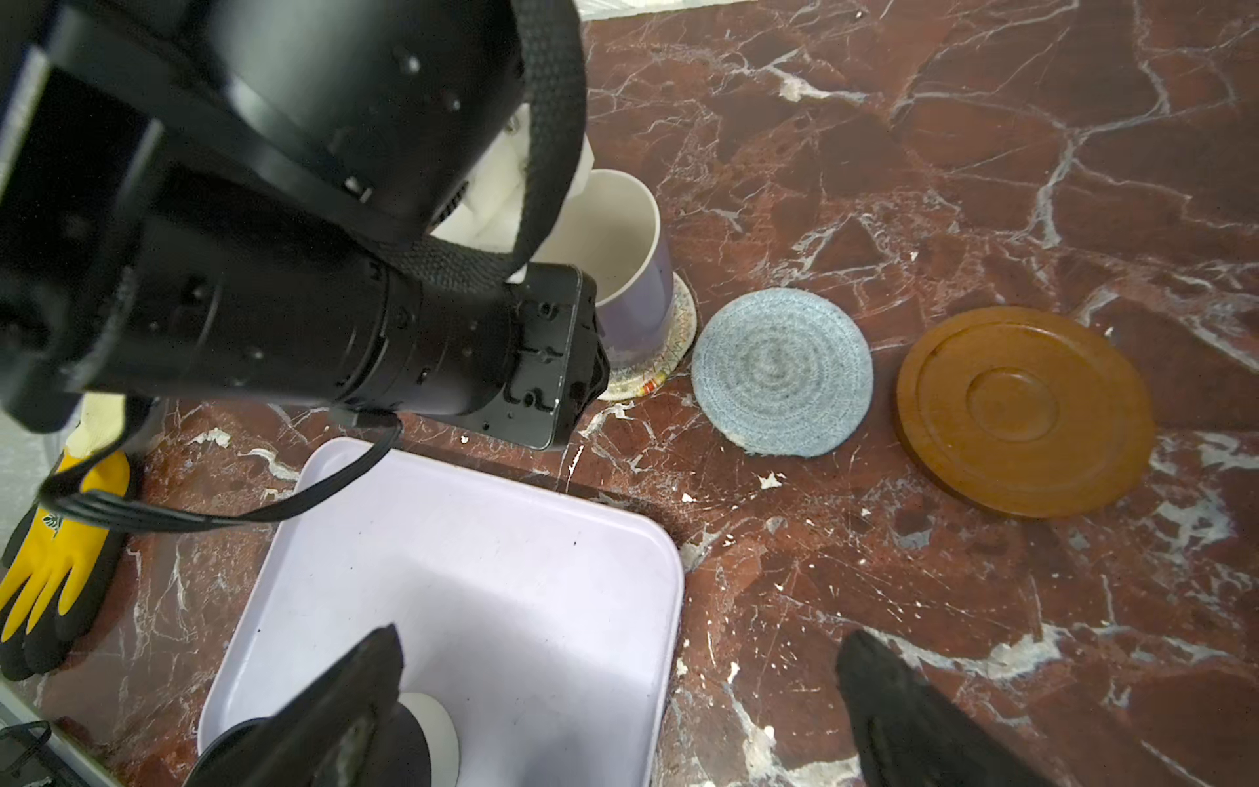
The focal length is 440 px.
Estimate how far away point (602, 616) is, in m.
0.27
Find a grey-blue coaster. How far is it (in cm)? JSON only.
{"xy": [780, 367], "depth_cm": 27.9}
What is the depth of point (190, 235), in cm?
8.4
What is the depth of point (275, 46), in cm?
7.1
